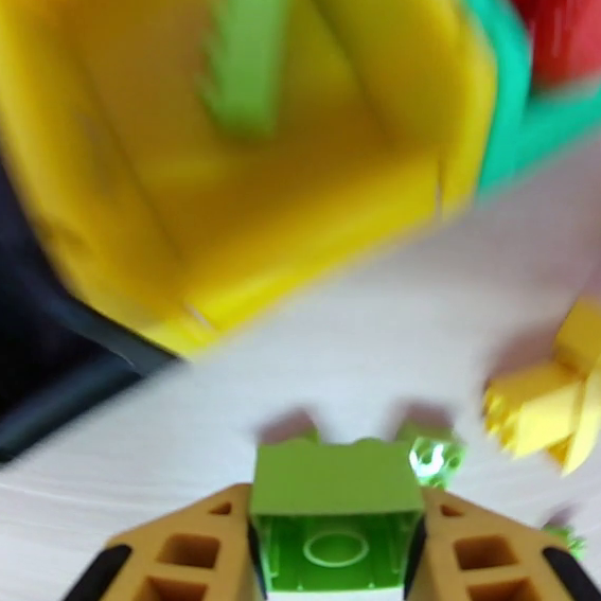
1. Relative to my fingertips, how far to the side is the yellow bin @ [414, 201]? Use m. Use signs: + is right.
0.026
2. Find the depth of the light green lego @ [335, 498]. Use m.
0.075
3. How far is the light green lego @ [335, 498] displaced sideways from the gripper fingers? Use m. Use signs: + is right.
-0.002
4. How far is the yellow bin @ [414, 201] from where the picture was taken? Use m.
0.146
